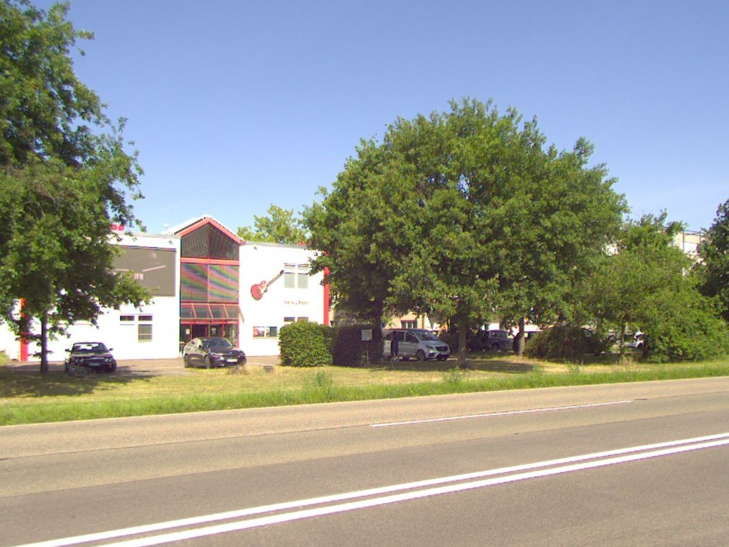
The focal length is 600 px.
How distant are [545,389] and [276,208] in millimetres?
53476

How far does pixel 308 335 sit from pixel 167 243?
14.8 meters

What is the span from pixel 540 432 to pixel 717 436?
6.87ft

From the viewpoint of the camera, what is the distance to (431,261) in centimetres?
2588

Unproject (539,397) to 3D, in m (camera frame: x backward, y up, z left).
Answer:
(-11.85, -2.33, -3.39)

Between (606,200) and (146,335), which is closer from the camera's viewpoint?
(606,200)

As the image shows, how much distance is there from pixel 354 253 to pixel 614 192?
10.1 meters

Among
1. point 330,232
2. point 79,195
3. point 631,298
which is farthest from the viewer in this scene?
point 631,298

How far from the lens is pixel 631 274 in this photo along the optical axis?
30.7 m

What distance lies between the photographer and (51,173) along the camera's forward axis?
1435 cm

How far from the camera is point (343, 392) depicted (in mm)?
12508

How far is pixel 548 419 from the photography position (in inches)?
355

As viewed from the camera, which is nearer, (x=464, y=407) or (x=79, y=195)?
(x=464, y=407)

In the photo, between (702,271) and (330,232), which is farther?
(702,271)

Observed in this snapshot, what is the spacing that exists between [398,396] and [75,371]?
1583cm

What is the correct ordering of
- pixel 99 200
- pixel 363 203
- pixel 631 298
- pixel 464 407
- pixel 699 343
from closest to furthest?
pixel 464 407
pixel 99 200
pixel 363 203
pixel 631 298
pixel 699 343

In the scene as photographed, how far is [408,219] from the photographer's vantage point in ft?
75.4

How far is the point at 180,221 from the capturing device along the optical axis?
139 feet

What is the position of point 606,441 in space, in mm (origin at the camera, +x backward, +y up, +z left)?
(-7325, -1938, -2890)

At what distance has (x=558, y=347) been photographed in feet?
120

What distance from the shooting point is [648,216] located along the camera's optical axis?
38.6 m

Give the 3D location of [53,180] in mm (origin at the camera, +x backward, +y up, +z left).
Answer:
(-15671, 2354, 8234)

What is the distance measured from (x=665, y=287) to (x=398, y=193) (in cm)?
1568
